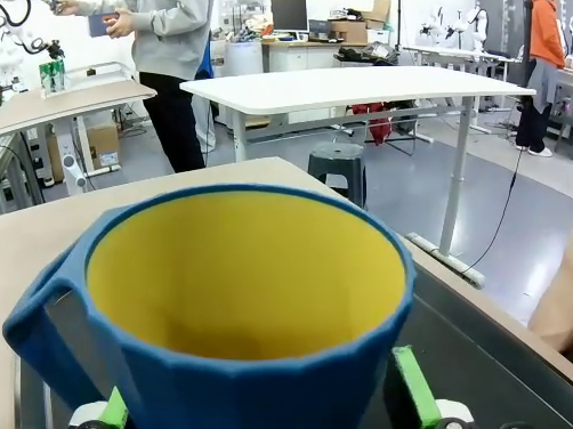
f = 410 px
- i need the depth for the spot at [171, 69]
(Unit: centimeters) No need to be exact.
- 147cm
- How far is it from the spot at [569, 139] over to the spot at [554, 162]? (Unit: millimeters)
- 1064mm
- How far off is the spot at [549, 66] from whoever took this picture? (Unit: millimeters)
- 3704mm
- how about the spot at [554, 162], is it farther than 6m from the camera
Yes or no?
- no
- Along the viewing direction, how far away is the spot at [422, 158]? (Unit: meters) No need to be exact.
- 3.18m
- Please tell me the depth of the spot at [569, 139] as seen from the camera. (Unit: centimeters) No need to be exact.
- 389cm
